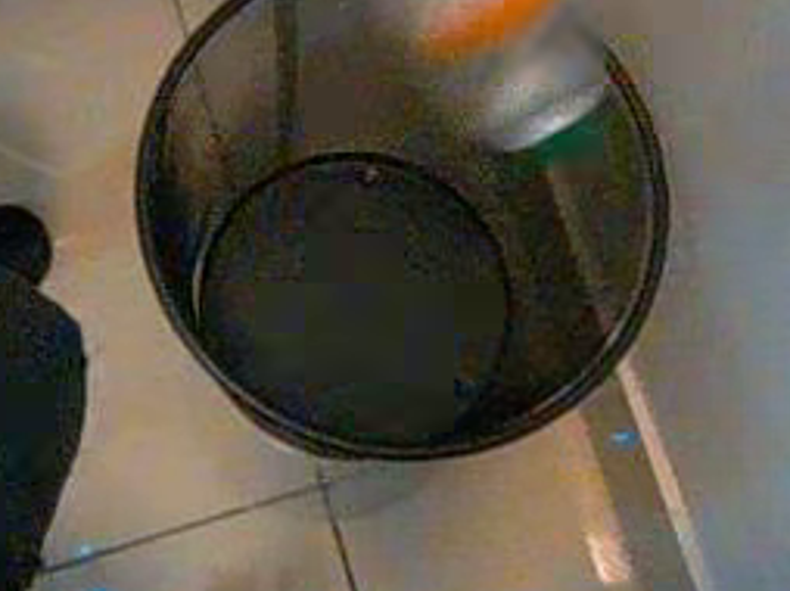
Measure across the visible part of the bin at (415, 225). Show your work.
Real size ~ 26.7 cm
Edges: (142, 135), (653, 305)
Apparent size = sqrt((653 - 142)**2 + (305 - 135)**2) = 539 px
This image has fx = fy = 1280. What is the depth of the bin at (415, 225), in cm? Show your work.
Depth = focal length * real size / apparent size = 1280 * 26.7 / 539 = 63.4 cm
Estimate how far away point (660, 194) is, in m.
0.59
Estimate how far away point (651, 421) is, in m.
0.69
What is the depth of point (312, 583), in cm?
74.0
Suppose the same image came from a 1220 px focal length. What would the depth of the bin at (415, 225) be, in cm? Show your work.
Depth = focal length * real size / apparent size = 1220 * 26.7 / 539 = 60.4 cm
